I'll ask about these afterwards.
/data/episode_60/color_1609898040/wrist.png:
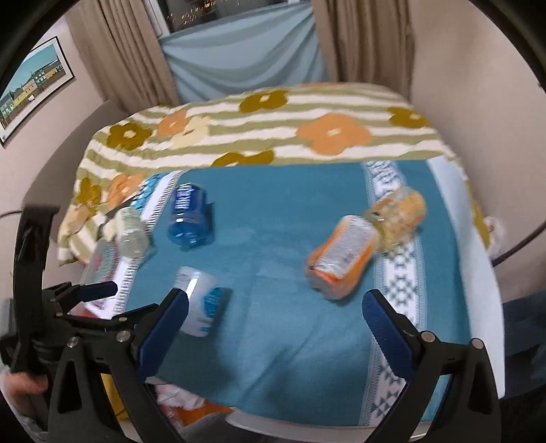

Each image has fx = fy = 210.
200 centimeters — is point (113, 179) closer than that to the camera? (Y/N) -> Y
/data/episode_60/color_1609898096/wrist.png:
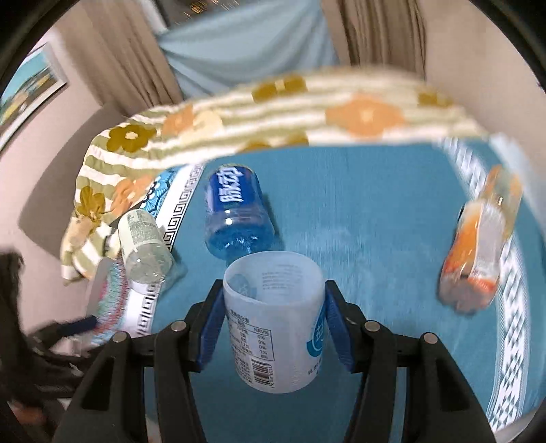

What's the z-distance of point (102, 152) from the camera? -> 79.9 centimeters
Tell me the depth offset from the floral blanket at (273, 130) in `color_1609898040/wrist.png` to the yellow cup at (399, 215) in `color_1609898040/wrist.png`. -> -57.0 centimeters
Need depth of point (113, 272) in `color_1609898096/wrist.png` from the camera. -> 26.5 centimeters
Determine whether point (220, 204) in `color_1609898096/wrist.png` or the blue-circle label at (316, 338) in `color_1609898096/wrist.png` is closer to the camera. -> the blue-circle label at (316, 338) in `color_1609898096/wrist.png`
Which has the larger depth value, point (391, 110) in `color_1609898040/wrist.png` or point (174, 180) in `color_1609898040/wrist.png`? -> point (391, 110) in `color_1609898040/wrist.png`
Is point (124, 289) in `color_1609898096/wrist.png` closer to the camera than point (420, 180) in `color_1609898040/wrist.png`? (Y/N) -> Y
